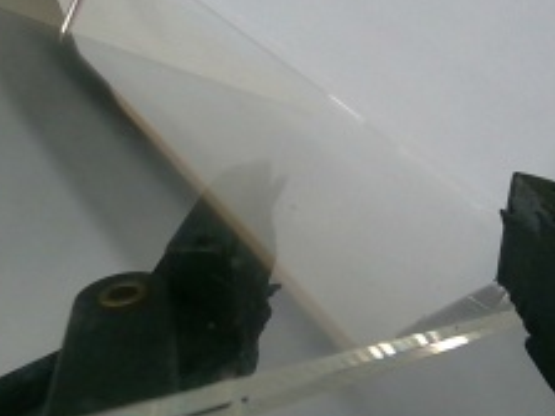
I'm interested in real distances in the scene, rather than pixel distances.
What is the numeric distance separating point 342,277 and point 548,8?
7.14 inches

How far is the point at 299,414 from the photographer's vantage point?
148 millimetres

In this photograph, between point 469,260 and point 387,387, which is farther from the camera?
point 469,260

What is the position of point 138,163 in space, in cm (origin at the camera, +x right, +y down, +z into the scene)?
(-5.4, -1.8, 22.0)

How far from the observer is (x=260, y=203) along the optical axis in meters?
0.199

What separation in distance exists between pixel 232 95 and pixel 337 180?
68 millimetres

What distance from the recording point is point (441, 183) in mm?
194

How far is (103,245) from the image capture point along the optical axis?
7.75 inches

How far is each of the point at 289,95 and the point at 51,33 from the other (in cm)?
13.8

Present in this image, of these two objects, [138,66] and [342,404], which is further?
[138,66]

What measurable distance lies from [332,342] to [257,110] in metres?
0.109

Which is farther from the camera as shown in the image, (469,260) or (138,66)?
(138,66)

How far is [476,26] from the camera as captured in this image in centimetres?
24.9

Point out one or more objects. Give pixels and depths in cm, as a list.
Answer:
- plate [302,183]: 20.2 cm

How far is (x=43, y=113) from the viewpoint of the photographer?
9.72 inches

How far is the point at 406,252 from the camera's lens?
17.7cm

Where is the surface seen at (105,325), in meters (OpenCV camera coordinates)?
(-0.020, 0.014, 0.068)

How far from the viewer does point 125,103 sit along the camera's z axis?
0.801 ft
